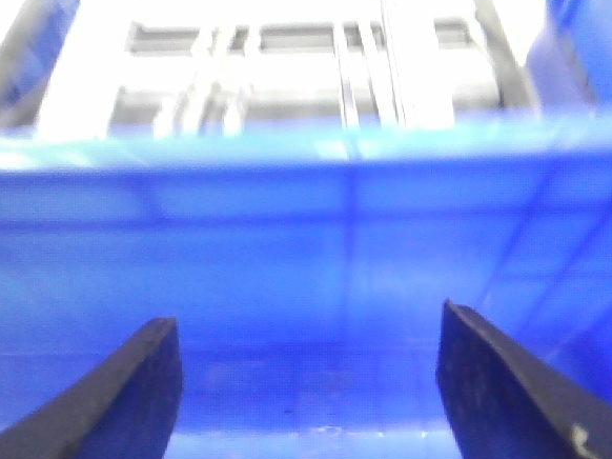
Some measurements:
Seen from the camera, the spot at pixel (595, 105) lies at a depth of 38.9 centimetres.
Checking the spot at pixel (436, 139) against the spot at pixel (421, 55), the one with less depth is the spot at pixel (436, 139).
When the spot at pixel (405, 290) and the spot at pixel (584, 12) are compared by camera distance, the farther is the spot at pixel (584, 12).
